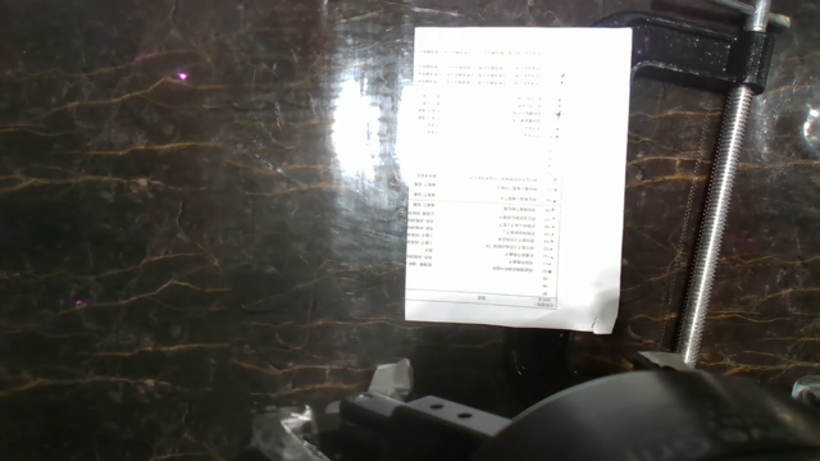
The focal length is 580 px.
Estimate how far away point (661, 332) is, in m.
0.42
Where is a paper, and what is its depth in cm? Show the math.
Location: (516, 172)
Edge pixels: (506, 326), (521, 28)
Span in the image = √((521 − 506)² + (326 − 28)²) = 298 px
Real span ≈ 21.4 cm
Distance = focal length × real span ÷ span in the image = 580 × 21.4 ÷ 298 = 41.7 cm
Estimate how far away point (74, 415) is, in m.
0.43
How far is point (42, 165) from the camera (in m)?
0.42
